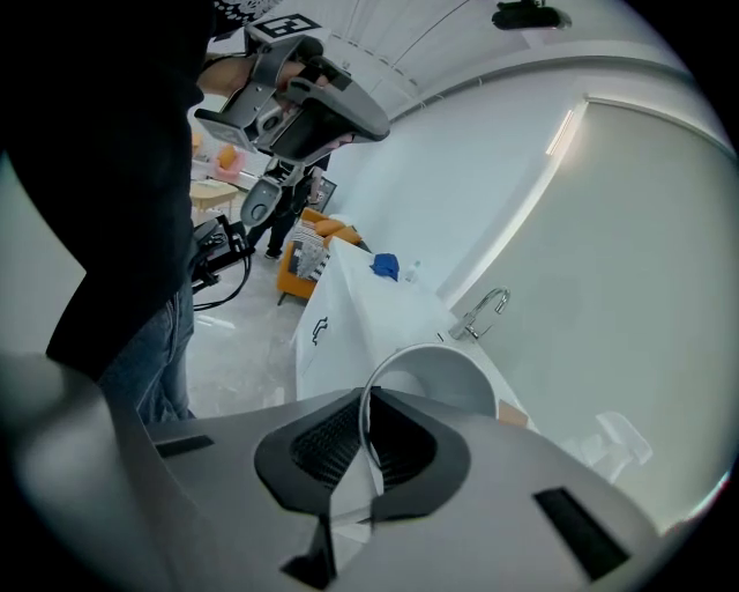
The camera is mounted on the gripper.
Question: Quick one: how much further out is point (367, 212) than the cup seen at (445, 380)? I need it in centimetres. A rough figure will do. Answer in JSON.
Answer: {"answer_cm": 178}

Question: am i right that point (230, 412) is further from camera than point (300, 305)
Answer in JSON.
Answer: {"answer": false}

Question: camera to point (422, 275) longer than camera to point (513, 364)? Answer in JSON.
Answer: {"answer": true}

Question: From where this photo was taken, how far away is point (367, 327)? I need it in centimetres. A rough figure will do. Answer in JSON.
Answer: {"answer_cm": 36}

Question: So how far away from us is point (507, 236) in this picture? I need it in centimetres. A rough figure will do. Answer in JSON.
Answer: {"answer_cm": 69}

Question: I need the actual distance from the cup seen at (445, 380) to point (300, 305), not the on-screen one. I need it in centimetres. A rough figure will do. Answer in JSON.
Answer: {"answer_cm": 150}

